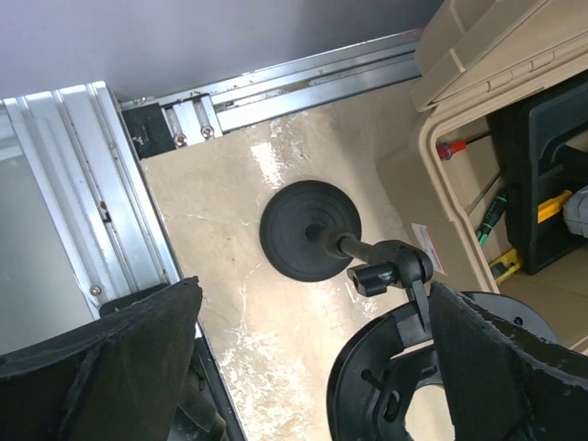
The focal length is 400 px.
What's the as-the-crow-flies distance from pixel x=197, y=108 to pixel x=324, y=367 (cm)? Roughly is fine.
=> About 32 cm
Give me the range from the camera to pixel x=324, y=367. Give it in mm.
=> About 442 mm
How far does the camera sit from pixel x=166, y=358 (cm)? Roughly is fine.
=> About 12 cm
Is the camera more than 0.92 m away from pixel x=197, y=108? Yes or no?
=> No
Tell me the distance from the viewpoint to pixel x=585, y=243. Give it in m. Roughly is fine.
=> About 0.42 m
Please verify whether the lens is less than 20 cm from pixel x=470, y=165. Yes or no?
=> No
